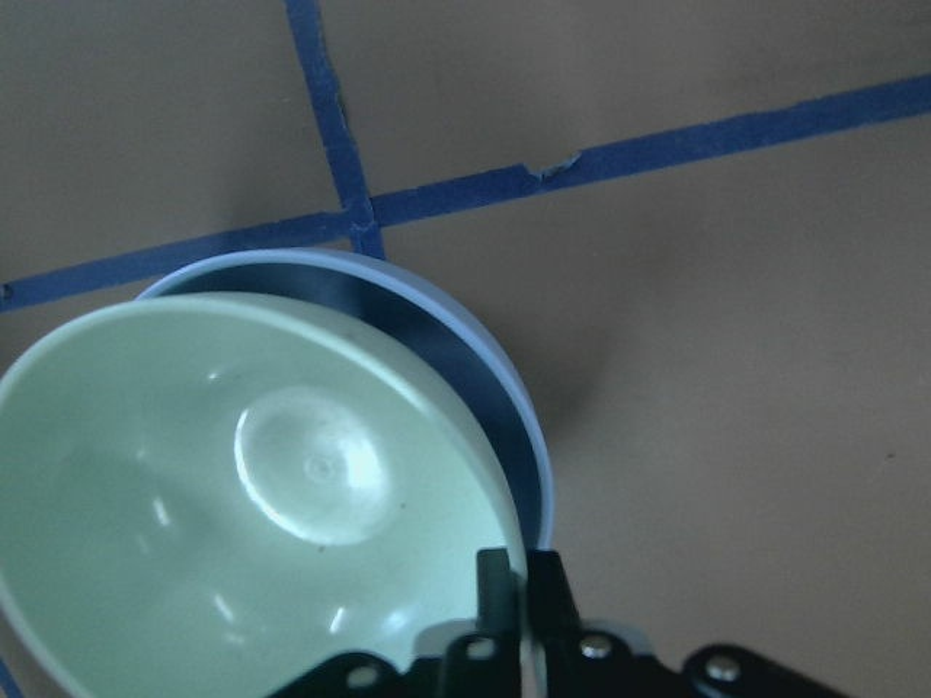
### How should I move — left/right, up/down — so the gripper aims at the green bowl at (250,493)? (Unit: inches)
Left by 3.2 inches / up by 0.3 inches.

### Is the green bowl beyond where the jaws end up after a 5 inches advance along their pointing direction? Return a boolean.
False

